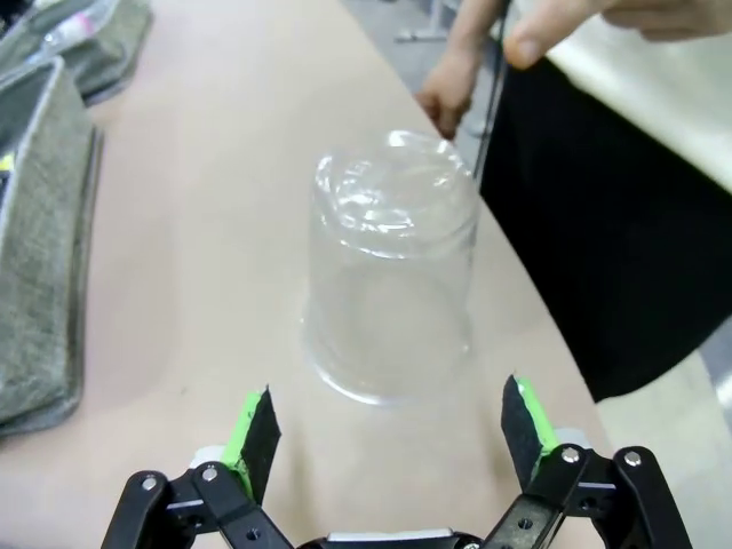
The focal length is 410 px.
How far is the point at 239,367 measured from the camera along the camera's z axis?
20.9 cm

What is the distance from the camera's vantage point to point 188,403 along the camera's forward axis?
19.7 cm

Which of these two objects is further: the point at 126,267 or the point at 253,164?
the point at 253,164

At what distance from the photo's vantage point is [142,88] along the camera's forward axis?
14.31 inches

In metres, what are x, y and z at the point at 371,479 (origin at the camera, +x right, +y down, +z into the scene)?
(0.004, 0.091, 0.180)

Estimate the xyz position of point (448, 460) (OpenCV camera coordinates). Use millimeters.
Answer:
(41, 84, 185)

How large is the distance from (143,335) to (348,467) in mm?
136

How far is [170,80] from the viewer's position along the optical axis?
0.37 m

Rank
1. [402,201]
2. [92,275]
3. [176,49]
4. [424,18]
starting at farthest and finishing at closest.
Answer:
[424,18] > [176,49] > [92,275] > [402,201]

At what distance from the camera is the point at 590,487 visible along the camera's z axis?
8.3 cm

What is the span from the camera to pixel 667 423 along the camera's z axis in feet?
3.20

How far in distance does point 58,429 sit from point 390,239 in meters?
0.21

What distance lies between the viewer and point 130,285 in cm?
23.5

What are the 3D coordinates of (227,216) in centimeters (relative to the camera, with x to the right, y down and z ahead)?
(-8.9, -4.4, 26.4)

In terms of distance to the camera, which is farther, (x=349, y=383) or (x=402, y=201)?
(x=349, y=383)

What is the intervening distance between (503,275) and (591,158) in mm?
137

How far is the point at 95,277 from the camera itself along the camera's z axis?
0.24m

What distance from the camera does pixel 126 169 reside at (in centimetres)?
29.4

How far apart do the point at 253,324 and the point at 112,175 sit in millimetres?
193

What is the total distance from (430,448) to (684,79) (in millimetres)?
268

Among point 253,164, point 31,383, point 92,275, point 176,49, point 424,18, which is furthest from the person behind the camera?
point 424,18

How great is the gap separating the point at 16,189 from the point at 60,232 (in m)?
0.05

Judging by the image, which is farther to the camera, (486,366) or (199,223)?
(199,223)
